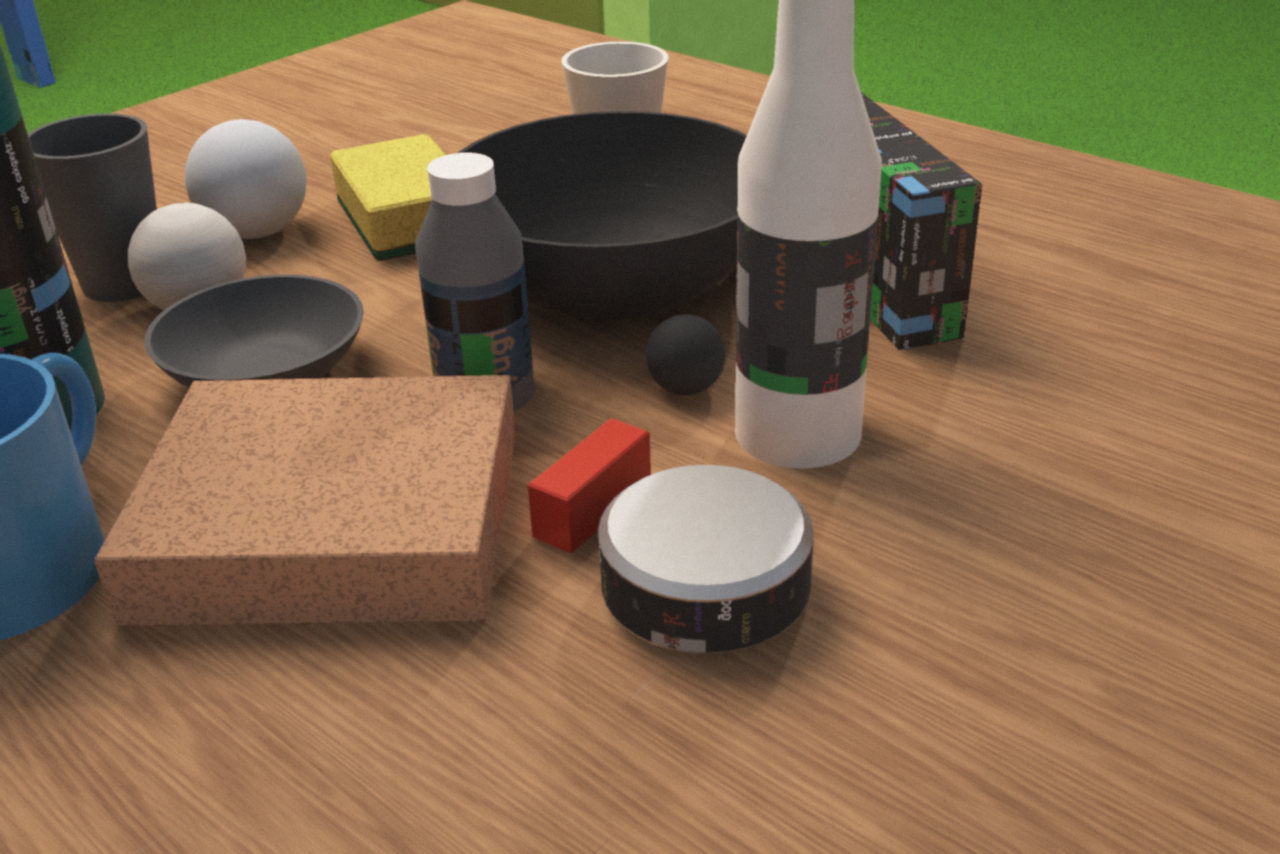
- Could you tell me how far apart the block @ <587, 484> and the bowl @ <256, 330> really are?
- 0.258m
- What is the distance between the camera and the bowl @ <256, 330>?
- 0.723m
- Work out which of the ball @ <183, 253> and the block @ <587, 484> is closer to the camera.
- the block
